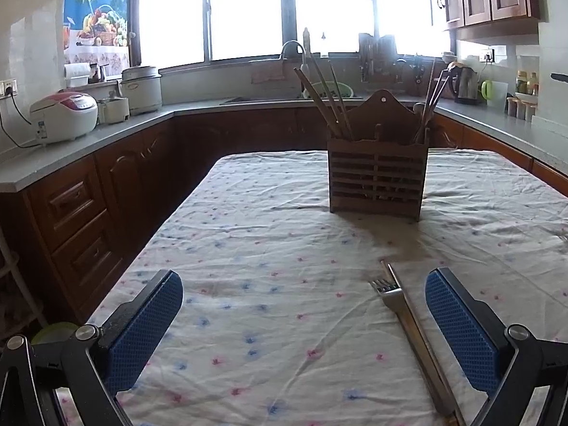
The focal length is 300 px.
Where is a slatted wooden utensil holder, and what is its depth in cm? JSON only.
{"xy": [378, 176], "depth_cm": 42.2}
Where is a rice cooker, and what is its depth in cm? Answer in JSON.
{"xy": [66, 115], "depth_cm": 91.7}
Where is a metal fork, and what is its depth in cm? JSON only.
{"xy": [391, 291], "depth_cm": 26.7}
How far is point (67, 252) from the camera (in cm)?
75.2
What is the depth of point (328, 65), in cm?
194.8
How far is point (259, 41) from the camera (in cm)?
211.5
